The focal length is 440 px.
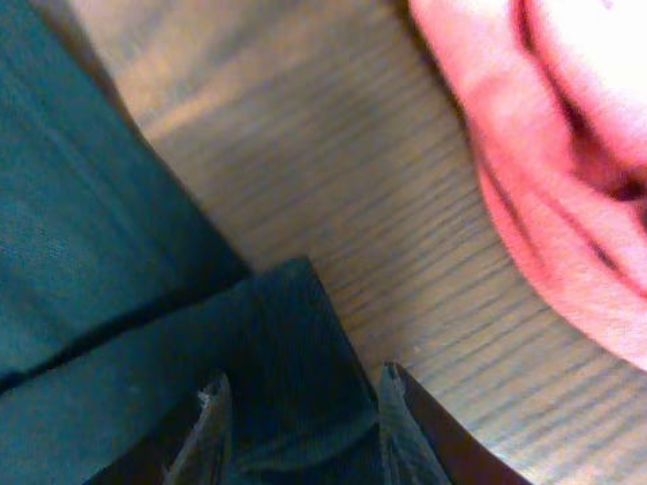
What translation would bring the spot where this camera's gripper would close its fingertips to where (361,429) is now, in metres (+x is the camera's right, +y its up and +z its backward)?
(0.014, -0.011, -0.012)

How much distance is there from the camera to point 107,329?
11.7 cm

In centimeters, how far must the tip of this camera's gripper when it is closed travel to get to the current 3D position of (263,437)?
1.8

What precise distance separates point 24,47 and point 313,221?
96mm

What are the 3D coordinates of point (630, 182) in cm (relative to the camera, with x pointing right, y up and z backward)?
(6.9, 1.4, -10.2)

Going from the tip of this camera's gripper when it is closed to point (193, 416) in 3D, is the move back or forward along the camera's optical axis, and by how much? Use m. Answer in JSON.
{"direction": "back", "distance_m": 0.026}

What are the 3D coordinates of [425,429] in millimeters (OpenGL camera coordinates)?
(15, -28, -66)

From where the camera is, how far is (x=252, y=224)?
123mm

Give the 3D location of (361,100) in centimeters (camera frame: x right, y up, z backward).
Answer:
(1.1, 4.0, -12.5)

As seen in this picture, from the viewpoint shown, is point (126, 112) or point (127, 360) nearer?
point (127, 360)

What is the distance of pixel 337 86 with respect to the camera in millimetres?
125

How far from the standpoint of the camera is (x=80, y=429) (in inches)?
4.14

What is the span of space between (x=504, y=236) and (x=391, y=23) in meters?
0.068

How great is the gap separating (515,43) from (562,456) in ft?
0.350

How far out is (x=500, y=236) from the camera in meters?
0.120

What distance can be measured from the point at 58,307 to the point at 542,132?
0.134m

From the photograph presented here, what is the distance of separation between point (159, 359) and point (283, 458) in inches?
1.52

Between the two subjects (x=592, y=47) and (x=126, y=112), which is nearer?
(x=592, y=47)

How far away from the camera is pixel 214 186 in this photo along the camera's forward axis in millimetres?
123

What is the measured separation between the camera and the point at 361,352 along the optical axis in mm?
120

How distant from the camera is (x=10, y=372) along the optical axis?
114 mm

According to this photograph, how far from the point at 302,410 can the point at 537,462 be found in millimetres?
65

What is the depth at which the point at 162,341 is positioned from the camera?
105 mm

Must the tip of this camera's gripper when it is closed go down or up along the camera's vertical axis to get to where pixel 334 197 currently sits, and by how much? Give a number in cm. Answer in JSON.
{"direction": "up", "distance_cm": 4.7}
